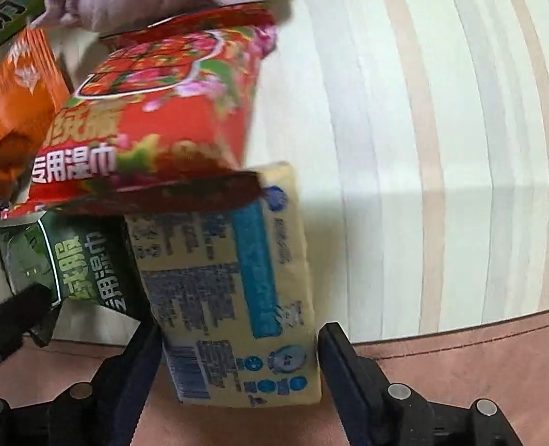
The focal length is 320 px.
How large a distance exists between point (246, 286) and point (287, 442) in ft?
0.39

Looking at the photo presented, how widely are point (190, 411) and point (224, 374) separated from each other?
78 mm

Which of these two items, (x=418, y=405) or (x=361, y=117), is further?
(x=361, y=117)

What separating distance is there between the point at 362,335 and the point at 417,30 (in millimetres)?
131

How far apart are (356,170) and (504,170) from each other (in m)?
0.07

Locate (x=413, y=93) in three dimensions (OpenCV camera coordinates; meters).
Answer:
(0.055, -0.051, 0.109)

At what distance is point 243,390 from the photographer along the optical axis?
10.1cm

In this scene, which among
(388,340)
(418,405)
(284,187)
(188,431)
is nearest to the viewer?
(418,405)

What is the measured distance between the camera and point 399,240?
119mm

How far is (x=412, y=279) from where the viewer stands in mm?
121

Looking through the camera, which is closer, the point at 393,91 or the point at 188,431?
the point at 393,91

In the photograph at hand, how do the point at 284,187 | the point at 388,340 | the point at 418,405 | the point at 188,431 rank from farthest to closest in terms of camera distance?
the point at 188,431 → the point at 388,340 → the point at 284,187 → the point at 418,405

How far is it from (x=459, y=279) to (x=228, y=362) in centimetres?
10.0

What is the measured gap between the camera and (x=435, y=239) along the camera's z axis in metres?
0.12

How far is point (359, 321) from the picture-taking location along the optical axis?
0.13m

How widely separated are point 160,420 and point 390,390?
0.15 metres

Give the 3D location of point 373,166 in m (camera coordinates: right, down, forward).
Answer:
(0.038, -0.022, 0.116)

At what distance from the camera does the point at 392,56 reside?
0.352 feet

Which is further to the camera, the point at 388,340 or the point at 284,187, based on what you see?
the point at 388,340

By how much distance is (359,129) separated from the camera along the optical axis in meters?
0.11

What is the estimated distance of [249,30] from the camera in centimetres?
10.9

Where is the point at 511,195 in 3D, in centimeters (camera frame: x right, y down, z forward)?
(10.4, -1.4, 11.0)

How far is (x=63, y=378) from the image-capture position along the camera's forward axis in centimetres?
15.7
